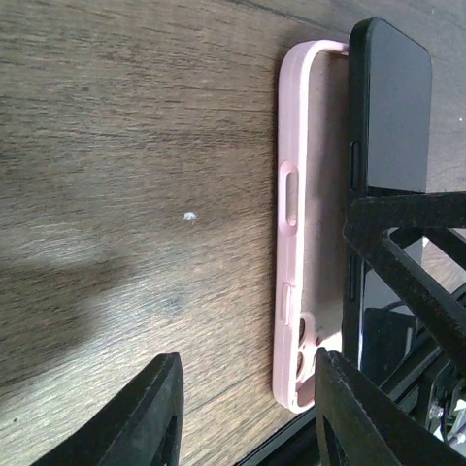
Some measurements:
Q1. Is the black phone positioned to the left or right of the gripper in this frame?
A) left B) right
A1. B

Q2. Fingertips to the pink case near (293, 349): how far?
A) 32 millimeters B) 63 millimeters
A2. B

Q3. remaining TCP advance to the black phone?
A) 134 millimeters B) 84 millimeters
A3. B

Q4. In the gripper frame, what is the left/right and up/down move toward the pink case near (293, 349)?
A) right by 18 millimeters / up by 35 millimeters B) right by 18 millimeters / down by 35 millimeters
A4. B

